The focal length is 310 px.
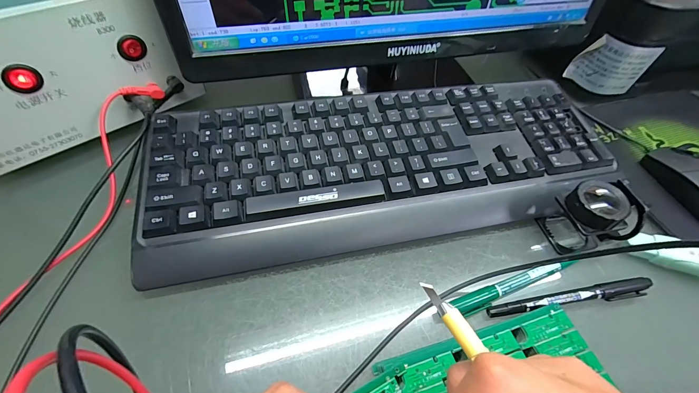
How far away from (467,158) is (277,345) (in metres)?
0.224

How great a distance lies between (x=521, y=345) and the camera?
0.197 meters

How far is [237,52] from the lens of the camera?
0.278 meters

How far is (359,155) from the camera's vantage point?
276mm

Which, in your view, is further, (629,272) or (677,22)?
(677,22)

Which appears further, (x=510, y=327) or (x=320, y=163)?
(x=320, y=163)

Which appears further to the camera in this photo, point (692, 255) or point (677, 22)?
point (677, 22)

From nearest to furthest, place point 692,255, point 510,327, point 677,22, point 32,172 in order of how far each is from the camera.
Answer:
point 510,327, point 692,255, point 32,172, point 677,22

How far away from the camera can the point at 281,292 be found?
9.23 inches

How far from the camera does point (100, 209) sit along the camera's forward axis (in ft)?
0.848

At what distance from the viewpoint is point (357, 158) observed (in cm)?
27.5

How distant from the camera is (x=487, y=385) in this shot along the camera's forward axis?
115 mm

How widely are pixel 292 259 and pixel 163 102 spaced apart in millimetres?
219

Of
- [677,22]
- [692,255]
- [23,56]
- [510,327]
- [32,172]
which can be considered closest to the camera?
[510,327]

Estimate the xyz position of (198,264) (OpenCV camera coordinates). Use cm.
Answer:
(-11.4, 5.2, 23.4)

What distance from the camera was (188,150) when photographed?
0.863 feet

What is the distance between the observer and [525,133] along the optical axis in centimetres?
31.5

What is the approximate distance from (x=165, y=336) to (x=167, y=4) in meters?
0.248

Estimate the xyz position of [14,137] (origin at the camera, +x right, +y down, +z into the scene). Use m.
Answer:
(-0.282, -0.049, 0.261)

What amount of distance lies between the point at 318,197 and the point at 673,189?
0.362 metres

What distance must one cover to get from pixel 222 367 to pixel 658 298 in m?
0.336

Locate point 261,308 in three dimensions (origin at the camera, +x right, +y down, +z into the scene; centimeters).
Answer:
(-6.5, 8.2, 22.6)

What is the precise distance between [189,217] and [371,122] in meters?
0.178
